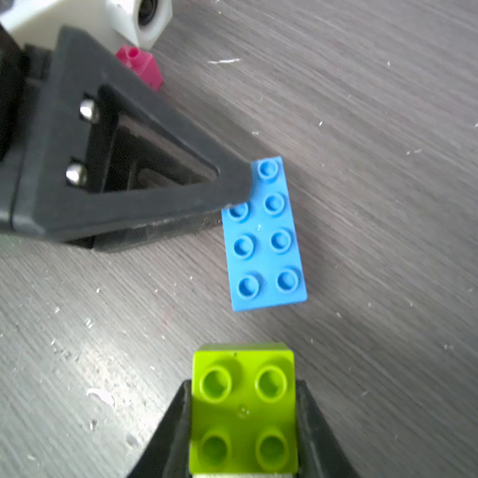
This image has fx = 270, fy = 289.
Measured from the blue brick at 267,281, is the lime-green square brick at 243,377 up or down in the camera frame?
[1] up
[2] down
2
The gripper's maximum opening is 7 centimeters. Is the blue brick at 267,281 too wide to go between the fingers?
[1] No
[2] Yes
1
